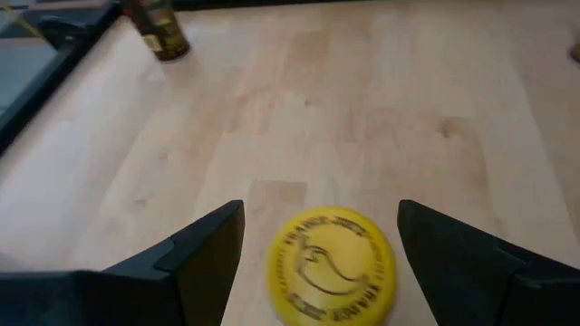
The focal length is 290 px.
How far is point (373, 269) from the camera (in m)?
0.100
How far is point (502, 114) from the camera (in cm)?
25.6
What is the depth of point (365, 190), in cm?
23.6
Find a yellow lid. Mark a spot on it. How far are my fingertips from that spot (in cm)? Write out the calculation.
Where the fingertips would meet: at (319, 217), depth ≈ 11.0 cm
Yellow lid: at (331, 259), depth ≈ 10.4 cm
Forward = object depth - fingertip depth = 10.4 - 11.0 = -0.6 cm
Right of the fingertips ≈ 0.4 cm
Down from the fingertips ≈ 1.4 cm
Total distance = sqrt(forward^2 + right^2 + down^2) = sqrt((-0.6)^2 + 0.4^2 + 1.4^2) = 1.6 cm
